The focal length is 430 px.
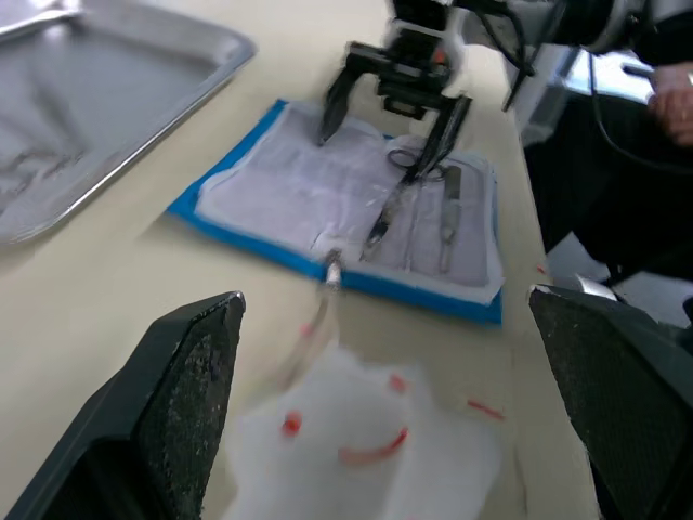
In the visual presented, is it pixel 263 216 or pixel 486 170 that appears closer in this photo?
pixel 263 216

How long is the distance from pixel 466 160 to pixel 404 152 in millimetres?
49

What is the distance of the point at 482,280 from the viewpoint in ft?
0.761

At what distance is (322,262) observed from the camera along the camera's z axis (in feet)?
0.716

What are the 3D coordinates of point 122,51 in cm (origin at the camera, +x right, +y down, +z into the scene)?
(-19.2, -18.0, 36.5)

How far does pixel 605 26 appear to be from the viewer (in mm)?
370

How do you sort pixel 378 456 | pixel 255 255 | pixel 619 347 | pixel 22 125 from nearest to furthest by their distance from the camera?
pixel 619 347 → pixel 378 456 → pixel 255 255 → pixel 22 125

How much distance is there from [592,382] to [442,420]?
114 millimetres

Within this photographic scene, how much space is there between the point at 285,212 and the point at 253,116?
118 millimetres

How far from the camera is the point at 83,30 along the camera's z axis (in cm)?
38.0

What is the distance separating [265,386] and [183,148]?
6.83 inches

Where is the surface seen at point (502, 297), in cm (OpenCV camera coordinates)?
(8.5, 2.0, 23.3)

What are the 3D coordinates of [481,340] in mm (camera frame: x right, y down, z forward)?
(66, 39, 210)

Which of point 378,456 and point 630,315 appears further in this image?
point 378,456

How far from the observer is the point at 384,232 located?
9.70 inches

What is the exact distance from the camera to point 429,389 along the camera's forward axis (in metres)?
0.189

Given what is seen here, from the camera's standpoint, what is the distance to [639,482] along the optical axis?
64 mm

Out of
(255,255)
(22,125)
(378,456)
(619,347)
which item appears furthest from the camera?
(22,125)

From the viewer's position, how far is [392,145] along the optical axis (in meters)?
0.315

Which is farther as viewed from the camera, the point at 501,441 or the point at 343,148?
the point at 343,148

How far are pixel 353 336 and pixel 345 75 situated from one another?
207 mm

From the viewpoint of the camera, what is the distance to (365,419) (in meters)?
0.173

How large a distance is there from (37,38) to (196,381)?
424 mm
